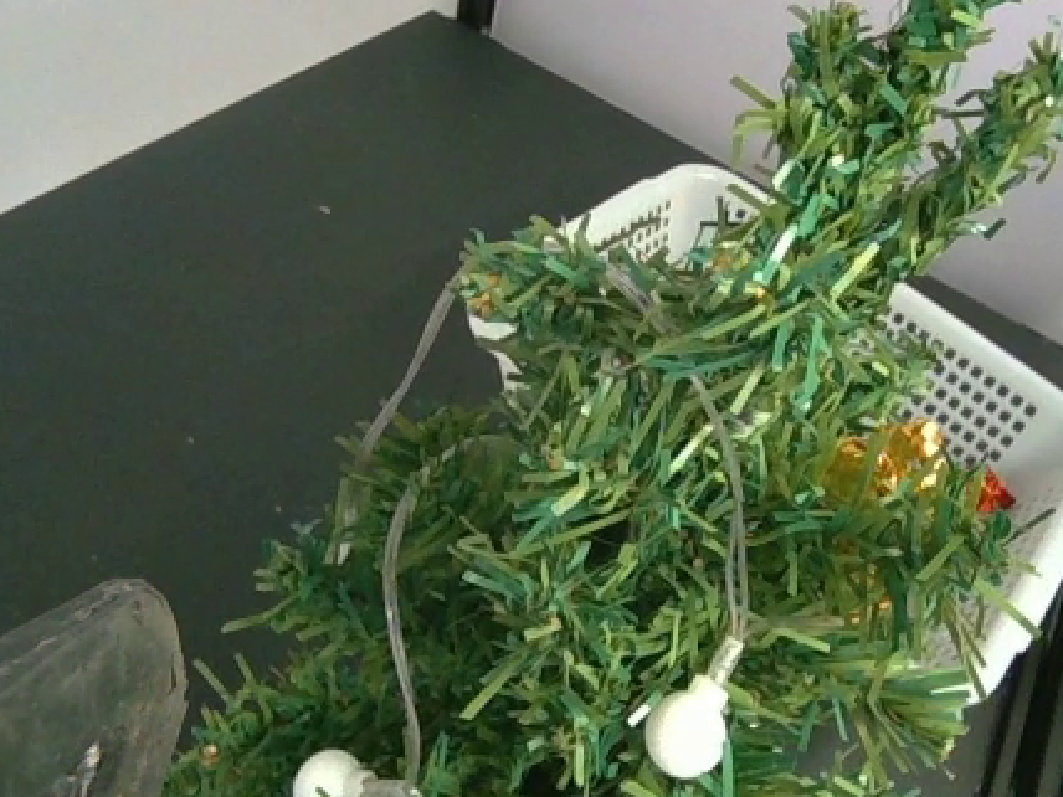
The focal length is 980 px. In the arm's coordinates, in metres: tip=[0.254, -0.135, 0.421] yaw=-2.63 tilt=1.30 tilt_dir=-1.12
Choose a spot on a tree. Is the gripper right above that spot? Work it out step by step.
Tree: at (701, 445)
Spot straight below the gripper: below the image
Offset right in the image ≈ 0.024 m
Offset up in the image ≈ 0.073 m
Image right, in the arm's axes = (cos(yaw), sin(yaw)) = (cos(-2.63), sin(-2.63)) = (-0.872, -0.490)
Image up, in the arm's axes = (-sin(yaw), cos(yaw)) = (0.490, -0.872)
Move = offset right × image right + offset up × image up = 0.024 × (-0.872, -0.490) + 0.073 × (0.490, -0.872) = (0.015, -0.075) m
Goal = tip + move = (0.254, -0.135) + (0.015, -0.075) = (0.269, -0.210) m
Length of the move = √(0.015² + (-0.075)²) = 0.076 m
Lined up (within 0.02 m)? 0.076 ≥ 0.02, so no
